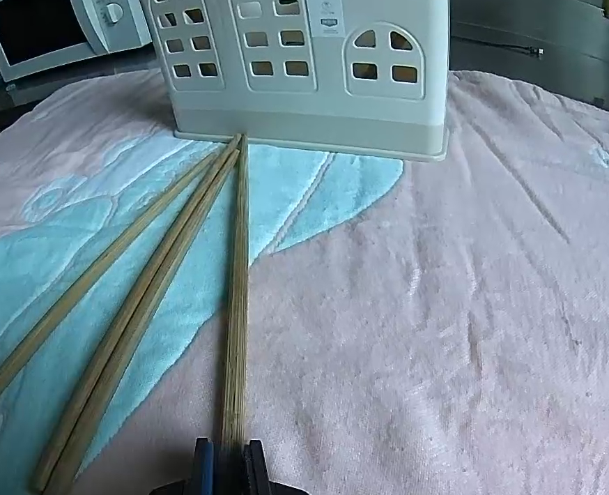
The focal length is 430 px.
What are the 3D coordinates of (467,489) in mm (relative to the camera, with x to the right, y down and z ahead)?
(52, 67, 106)

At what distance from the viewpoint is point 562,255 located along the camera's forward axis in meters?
0.18

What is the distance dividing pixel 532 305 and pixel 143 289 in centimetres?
16.6

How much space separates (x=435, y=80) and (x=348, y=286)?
0.14 m

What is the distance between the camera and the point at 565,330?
0.15 m

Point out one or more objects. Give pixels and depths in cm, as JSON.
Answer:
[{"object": "pink-and-aqua towel", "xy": [536, 359], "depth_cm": 14.1}]

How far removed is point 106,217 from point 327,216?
0.416ft

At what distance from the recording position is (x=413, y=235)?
198 mm

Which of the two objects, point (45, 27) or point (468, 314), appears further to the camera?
point (45, 27)

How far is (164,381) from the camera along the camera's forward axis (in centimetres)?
14.3

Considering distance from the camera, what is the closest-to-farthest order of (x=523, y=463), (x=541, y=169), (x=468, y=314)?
1. (x=523, y=463)
2. (x=468, y=314)
3. (x=541, y=169)

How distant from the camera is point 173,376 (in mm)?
144

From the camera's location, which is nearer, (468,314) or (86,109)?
(468,314)

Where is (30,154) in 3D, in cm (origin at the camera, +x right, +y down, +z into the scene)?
(-24.7, -10.1, 33.9)

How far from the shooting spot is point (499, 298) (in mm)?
165

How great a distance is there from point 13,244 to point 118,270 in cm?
9.4

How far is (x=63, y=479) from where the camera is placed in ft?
0.36

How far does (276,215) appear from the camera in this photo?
0.707 feet
